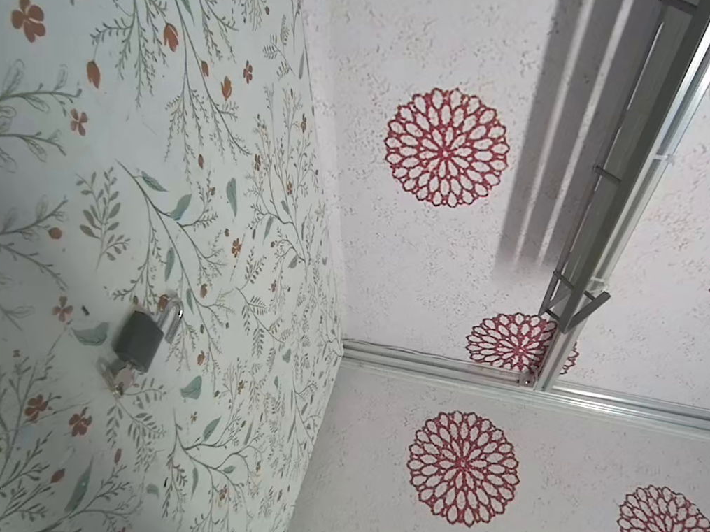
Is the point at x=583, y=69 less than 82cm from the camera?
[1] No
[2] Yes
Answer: 2
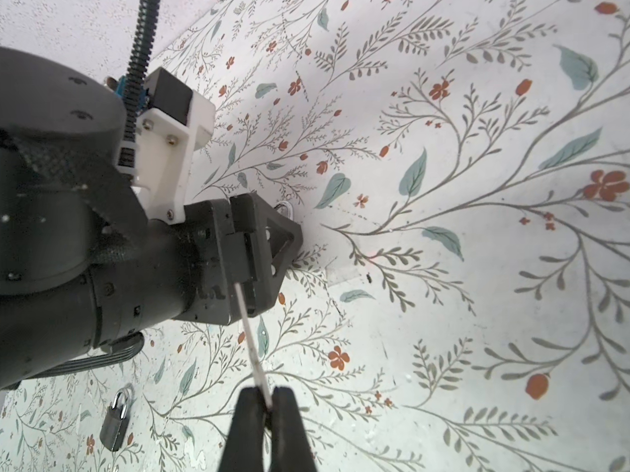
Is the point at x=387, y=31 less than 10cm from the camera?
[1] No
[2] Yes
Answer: 1
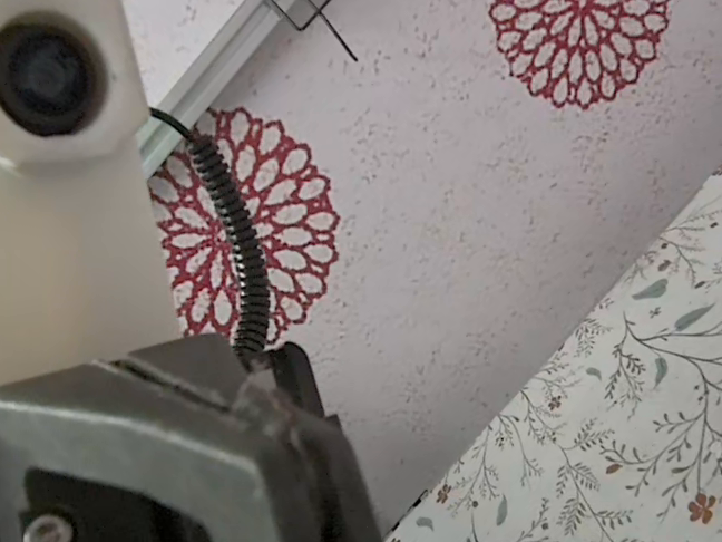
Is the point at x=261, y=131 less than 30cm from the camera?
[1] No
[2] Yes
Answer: 1
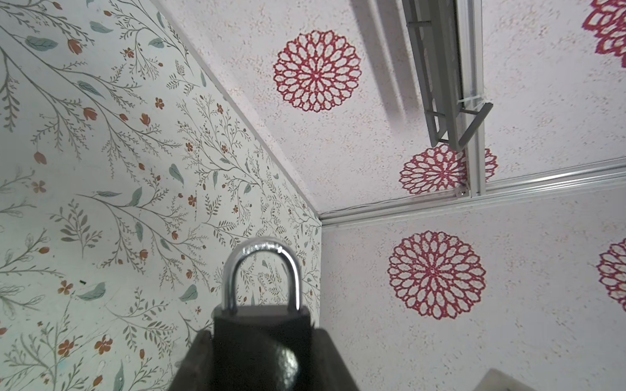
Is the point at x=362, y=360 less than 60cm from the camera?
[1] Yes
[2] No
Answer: 2
